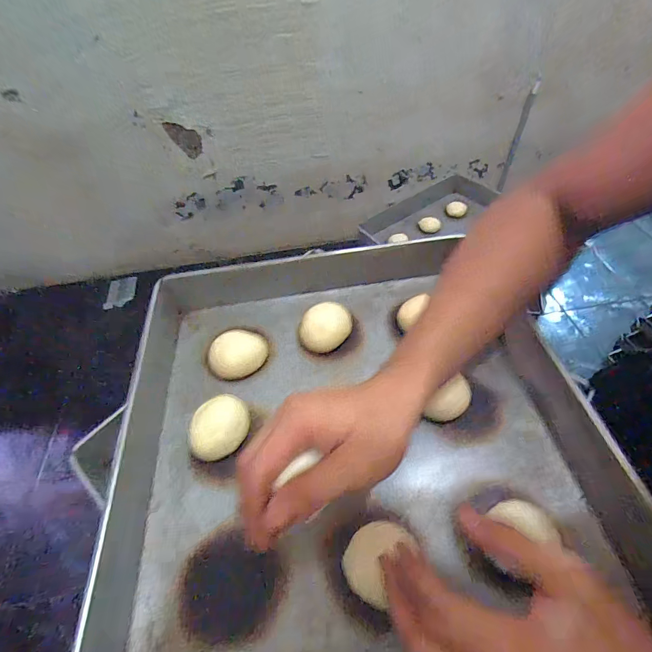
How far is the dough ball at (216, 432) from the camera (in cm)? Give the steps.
Endpoints: (219, 394), (219, 461)
Physical size ≈ 6.8 cm
Apparent size = 461 − 394 = 67 px
Focal length ≈ 360 px
Distance from the camera = focal length × physical size ÷ apparent size = 360 × 6.8 ÷ 67 = 36.5 cm
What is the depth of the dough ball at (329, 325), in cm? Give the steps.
Endpoints: (298, 328), (353, 328)
Physical size ≈ 6.8 cm
Apparent size = 353 − 298 = 55 px
Distance from the camera = focal length × physical size ÷ apparent size = 360 × 6.8 ÷ 55 = 44.5 cm
